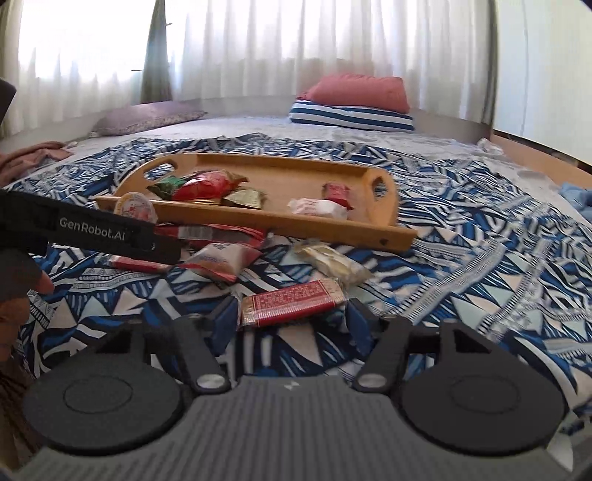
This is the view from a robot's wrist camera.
**distance from camera to the flat red packet at (294, 303) in centimeters? Round it. Say it as you would aloud.**
Fifteen centimetres.

**closer one? the tray at (229, 218) / the bedspread at (481, 281)**
The bedspread.

**For the log: distance between the tray at (229, 218) and the bedspread at (481, 281) in centimeters? Round it. Say it as you would aloud.**
Twenty-five centimetres.

**What's the range from the camera to pixel (178, 95) in centimeters? Round it. Say it as you would aloud.**
One hundred seventy-one centimetres.

**In the actual world, pixel (502, 295) is how far from the flat red packet at (294, 303) in centimeters? Round it. Say it as you would aloud.**
Eighteen centimetres.

**Please report the distance between the lens and pixel (73, 148). [centimeters] Round it. Say it as you would aloud.**
Ninety-six centimetres.

**Could you estimate how far pixel (391, 30) is from the camera in centimeters? Round it. Say it as you would aloud.**
One hundred thirty-one centimetres.

**How much extra depth does pixel (152, 105) have over pixel (187, 356) in centimeters? Round it. Say it as you would aloud.**
One hundred thirty-six centimetres.

